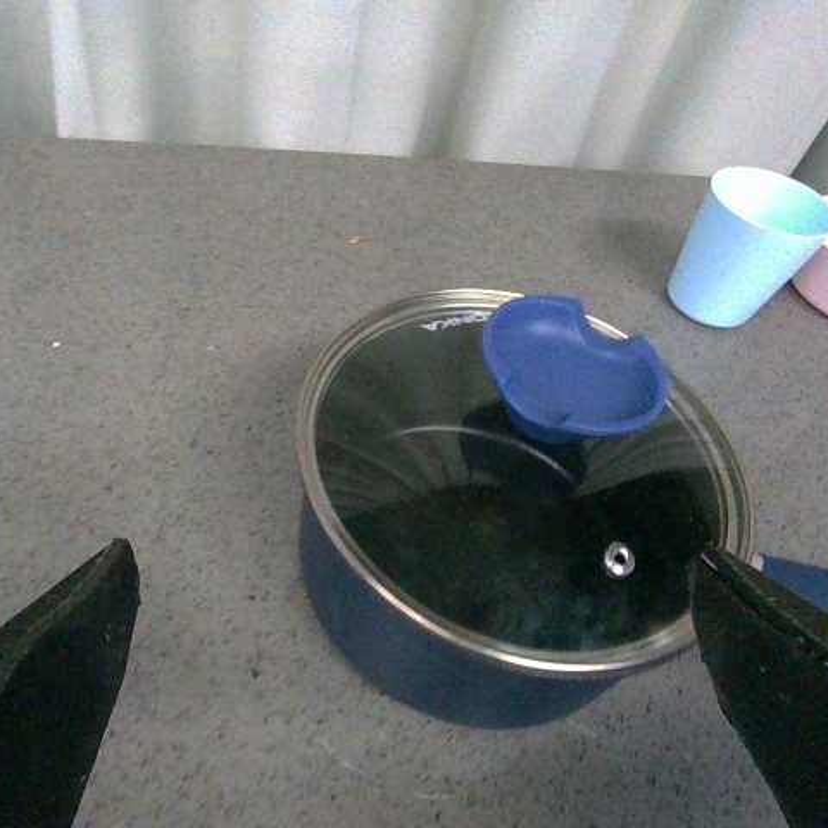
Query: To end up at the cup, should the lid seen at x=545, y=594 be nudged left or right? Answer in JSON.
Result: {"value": "right"}
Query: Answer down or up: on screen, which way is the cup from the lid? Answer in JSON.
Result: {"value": "up"}
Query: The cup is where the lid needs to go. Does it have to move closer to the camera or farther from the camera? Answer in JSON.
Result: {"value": "farther"}
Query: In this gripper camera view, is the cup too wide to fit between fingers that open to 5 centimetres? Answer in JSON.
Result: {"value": true}
